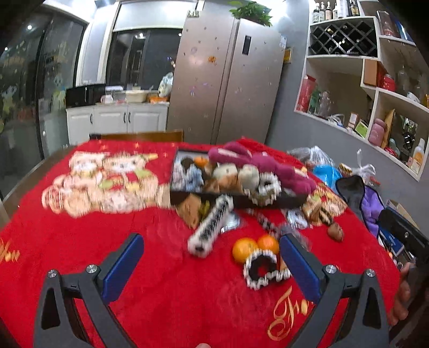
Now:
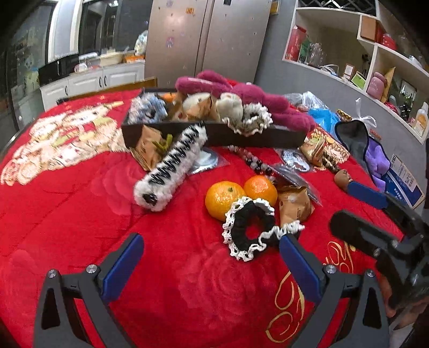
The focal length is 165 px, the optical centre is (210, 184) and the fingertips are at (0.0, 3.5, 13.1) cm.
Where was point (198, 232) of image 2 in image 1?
[227, 271]
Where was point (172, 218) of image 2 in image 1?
[211, 262]
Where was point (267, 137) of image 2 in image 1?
[276, 203]
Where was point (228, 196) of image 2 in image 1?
[247, 250]
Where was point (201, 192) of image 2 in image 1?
[229, 244]
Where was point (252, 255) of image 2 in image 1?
[259, 287]
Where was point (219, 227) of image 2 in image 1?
[241, 268]
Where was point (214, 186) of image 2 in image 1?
[238, 242]
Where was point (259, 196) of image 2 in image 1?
[267, 249]
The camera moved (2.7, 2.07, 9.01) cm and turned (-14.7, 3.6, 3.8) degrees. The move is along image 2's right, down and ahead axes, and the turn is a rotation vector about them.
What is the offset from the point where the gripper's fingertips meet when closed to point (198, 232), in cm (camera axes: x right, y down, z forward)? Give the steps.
Match in image 1: (227, 271)
Lens distortion: too large to triangulate
Estimated depth ≈ 14.0 cm
Right of the camera ≈ -1.1 cm
Down from the camera ≈ 4.2 cm
Offset = (right, down, depth) - fingertips = (-1.1, 4.2, 14.0) - (0.0, 3.5, 13.1) = (-1.1, 0.7, 0.9) cm
Between the fingers? maybe
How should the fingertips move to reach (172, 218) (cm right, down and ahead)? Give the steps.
Match in image 1: (211, 262)
Lens distortion: small
Corrected for the turn = (211, 262) rotated by (14.7, -3.6, -3.8) degrees = (204, 215)
Parallax in x = 204 - 172 = 32 px
Pixels from centre = 204 - 210 = -6 px
Depth = (focal length · move right - pixels from centre · move ahead) / parallax = (165 · 2.7 - (-6) · 9.01) / 32 = (445.5 - (-54.06)) / 32 = 499.56 / 32 = 15.6 cm
Right of the camera ≈ -3.8 cm
Down from the camera ≈ 3.3 cm
Offset = (right, down, depth) - fingertips = (-3.8, 3.3, 15.6) - (0.0, 3.5, 13.1) = (-3.8, -0.2, 2.5) cm
Between the fingers? no
